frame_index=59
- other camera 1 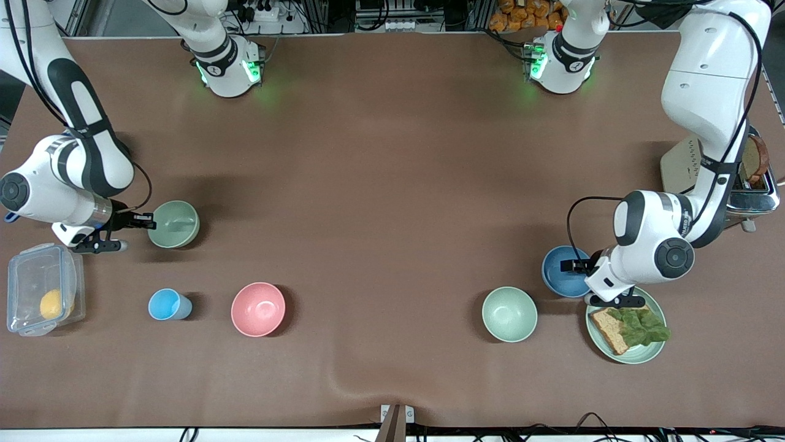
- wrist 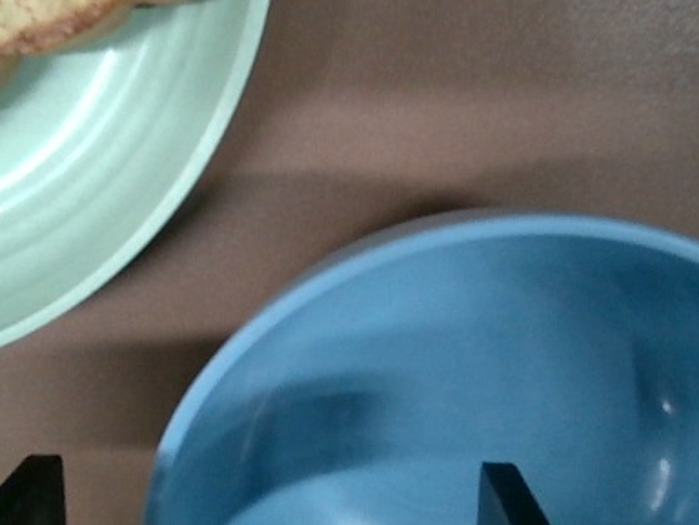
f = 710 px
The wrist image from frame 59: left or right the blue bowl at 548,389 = Right.
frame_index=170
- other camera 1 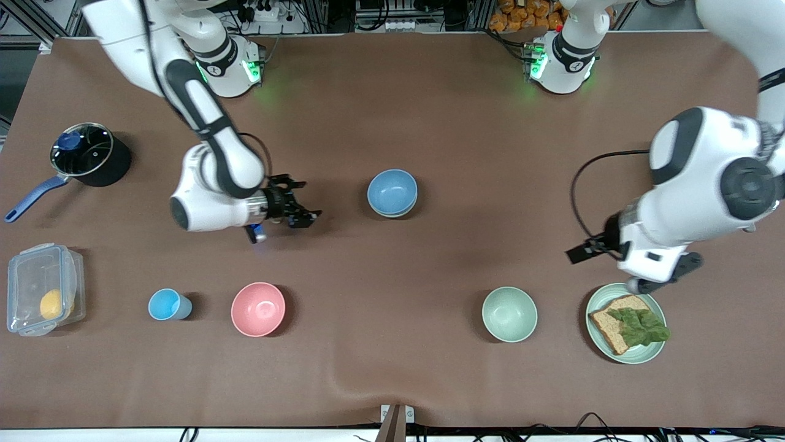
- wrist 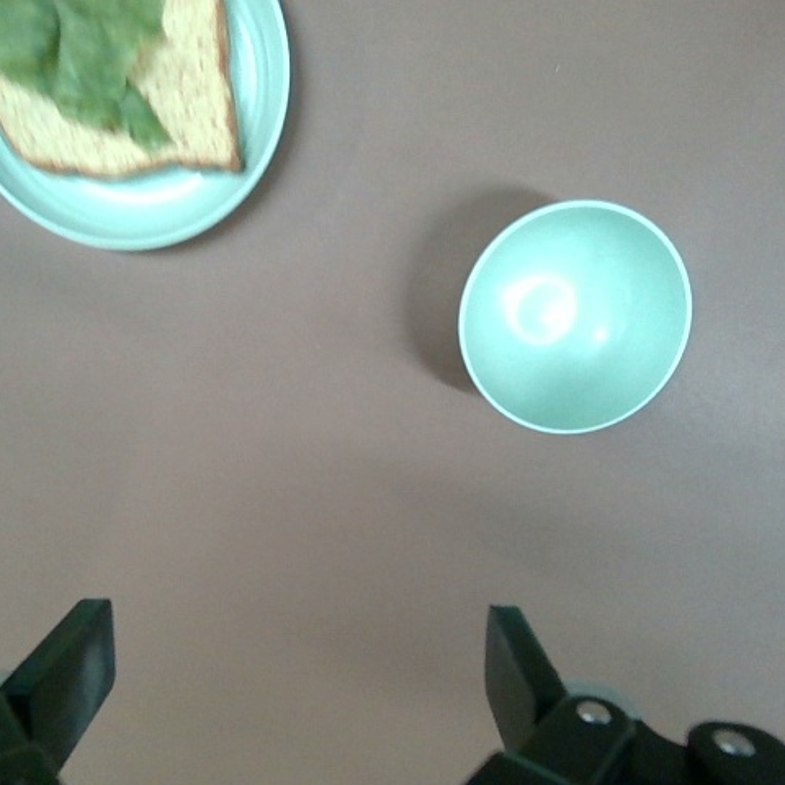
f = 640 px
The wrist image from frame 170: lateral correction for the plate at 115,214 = Left.
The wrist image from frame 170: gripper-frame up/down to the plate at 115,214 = Up: 16 cm.
